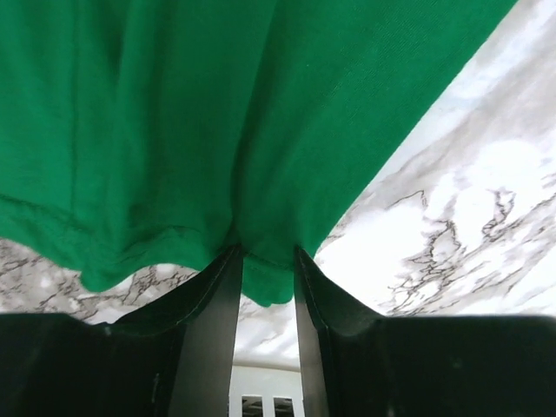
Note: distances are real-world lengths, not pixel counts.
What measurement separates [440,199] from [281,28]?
0.100m

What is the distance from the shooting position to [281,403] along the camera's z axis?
23.6 cm

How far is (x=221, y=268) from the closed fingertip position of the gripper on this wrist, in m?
0.039

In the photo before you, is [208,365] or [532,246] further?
[532,246]

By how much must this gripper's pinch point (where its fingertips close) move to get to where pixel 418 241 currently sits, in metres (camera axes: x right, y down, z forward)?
(0.075, -0.005, 0.019)

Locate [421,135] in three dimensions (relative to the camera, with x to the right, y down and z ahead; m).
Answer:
(0.053, -0.029, 0.128)

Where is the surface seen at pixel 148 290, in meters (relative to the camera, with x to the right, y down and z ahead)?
(-0.070, 0.042, 0.182)

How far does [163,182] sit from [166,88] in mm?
36

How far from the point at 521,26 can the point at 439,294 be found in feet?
0.478

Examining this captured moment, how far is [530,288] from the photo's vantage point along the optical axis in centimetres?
20.5

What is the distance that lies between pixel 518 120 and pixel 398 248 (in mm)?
75

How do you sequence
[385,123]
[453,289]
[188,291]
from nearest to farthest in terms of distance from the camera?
[188,291] → [385,123] → [453,289]

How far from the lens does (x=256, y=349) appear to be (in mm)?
233

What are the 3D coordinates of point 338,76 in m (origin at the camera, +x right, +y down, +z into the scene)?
(0.018, -0.042, 0.105)

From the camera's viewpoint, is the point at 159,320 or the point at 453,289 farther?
the point at 453,289

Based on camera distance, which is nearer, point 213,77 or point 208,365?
point 208,365

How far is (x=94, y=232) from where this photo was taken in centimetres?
13.3

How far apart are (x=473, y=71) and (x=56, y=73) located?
0.438 feet

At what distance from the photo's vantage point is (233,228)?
0.486ft

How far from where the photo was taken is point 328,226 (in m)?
0.150

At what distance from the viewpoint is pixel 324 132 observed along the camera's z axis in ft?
0.388

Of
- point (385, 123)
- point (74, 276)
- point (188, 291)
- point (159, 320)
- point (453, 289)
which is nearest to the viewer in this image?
point (159, 320)

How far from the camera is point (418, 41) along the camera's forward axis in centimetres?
9.9

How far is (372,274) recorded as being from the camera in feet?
0.605

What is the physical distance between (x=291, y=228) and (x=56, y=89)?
97 mm

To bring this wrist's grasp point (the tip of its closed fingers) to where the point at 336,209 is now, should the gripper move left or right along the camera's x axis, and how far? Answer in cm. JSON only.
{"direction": "right", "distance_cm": 3.0}

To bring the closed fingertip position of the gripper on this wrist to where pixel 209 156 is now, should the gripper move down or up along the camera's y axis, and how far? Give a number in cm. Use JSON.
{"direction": "up", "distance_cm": 3.9}
